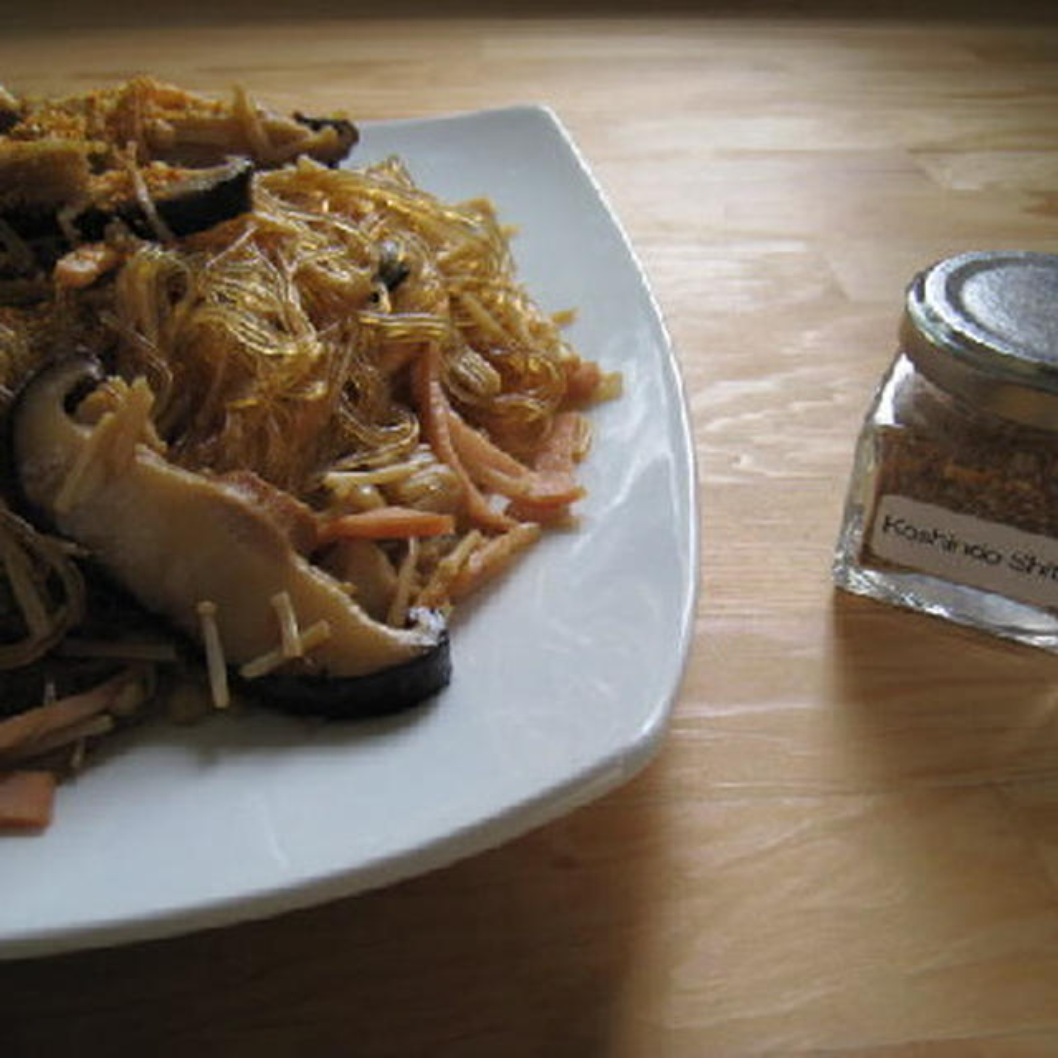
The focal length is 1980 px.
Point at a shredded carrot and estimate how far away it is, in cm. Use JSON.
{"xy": [518, 475], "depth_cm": 46.5}
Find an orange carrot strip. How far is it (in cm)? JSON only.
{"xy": [442, 437], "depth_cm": 46.2}
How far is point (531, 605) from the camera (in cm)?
42.7
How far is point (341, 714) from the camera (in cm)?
39.9
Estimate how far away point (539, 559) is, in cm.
44.0
